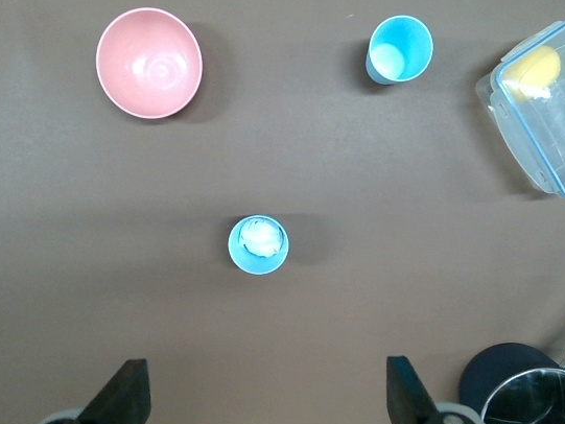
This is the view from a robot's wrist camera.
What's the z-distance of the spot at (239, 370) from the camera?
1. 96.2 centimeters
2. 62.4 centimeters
2. 62.4 centimeters
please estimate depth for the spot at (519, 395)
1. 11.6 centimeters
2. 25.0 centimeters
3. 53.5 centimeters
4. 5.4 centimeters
3. 53.5 centimeters
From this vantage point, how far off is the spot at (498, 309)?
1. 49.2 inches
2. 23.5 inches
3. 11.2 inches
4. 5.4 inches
2. 23.5 inches
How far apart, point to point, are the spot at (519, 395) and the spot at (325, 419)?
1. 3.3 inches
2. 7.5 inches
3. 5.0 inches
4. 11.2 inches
4. 11.2 inches
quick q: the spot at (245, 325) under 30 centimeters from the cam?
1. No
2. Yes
1. No
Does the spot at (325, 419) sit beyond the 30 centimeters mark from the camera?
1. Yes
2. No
1. Yes
